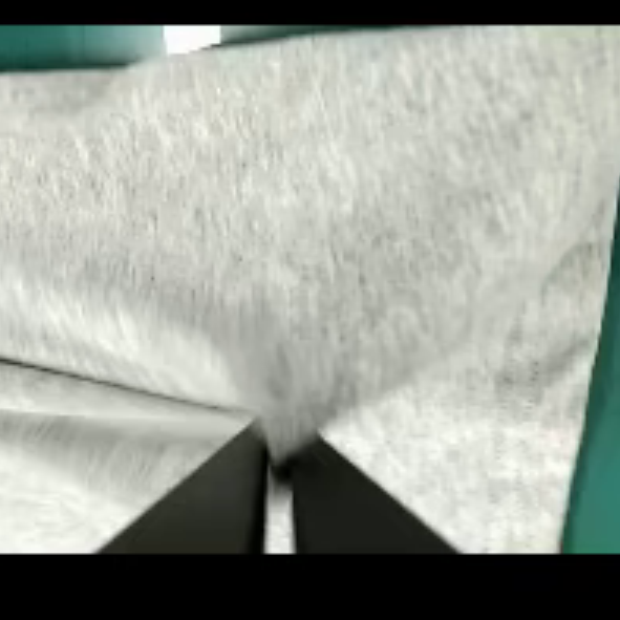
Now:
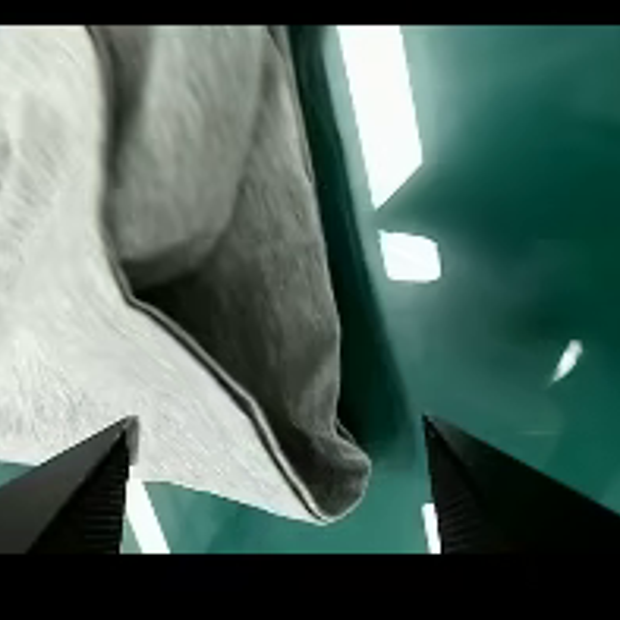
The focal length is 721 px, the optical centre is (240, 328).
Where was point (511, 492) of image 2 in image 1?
on the gripper
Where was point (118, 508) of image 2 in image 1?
on the gripper
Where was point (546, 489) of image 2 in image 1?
on the gripper
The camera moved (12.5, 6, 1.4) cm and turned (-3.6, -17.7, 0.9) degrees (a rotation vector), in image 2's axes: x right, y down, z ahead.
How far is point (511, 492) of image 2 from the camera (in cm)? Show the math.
Same point in image 1: it moves with the camera, so can't triangulate
Estimated depth ~ 12.2 cm
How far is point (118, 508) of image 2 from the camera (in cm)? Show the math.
Same point in image 1: it moves with the camera, so can't triangulate
Estimated depth ~ 15.5 cm
